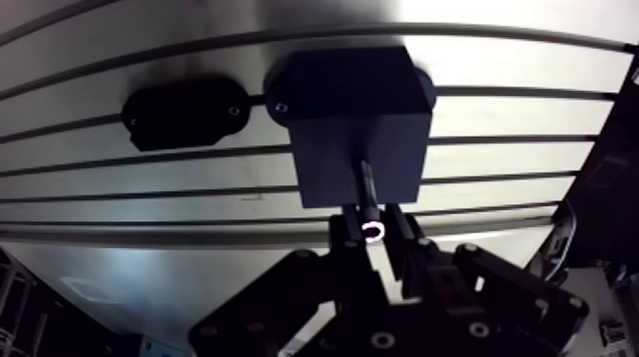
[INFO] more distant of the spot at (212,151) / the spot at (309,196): The spot at (212,151)
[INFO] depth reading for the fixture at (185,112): 24.6 cm
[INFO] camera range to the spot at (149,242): 40.1 cm
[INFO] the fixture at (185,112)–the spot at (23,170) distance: 25.5 cm
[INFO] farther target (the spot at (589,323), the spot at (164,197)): The spot at (589,323)
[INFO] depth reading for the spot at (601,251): 236.0 cm
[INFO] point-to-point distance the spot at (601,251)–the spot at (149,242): 342.4 cm
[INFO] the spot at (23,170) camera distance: 32.6 cm
